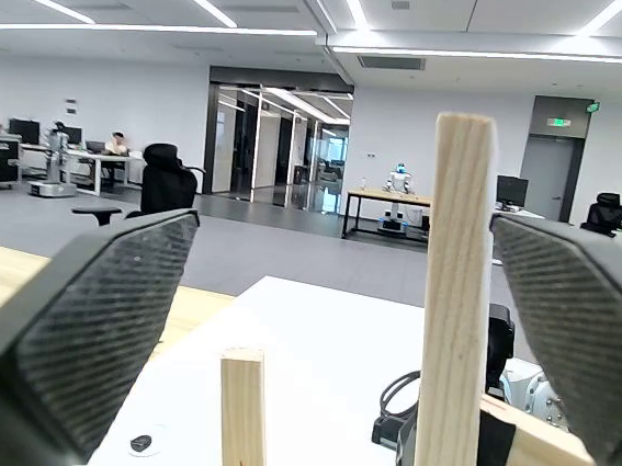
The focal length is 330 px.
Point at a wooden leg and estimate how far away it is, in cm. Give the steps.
Position in the image: (464, 175)
Endpoints: (427, 289), (488, 292)
Span in pixels = √((488 - 427)² + (292 - 289)²) = 61 px
Physical span ≈ 1.8 cm
Distance from the camera = focal length × physical span / span in pixels = 330 × 1.8 / 61 = 9.7 cm
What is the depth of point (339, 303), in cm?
97.2
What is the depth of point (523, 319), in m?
0.080
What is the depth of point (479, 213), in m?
0.097
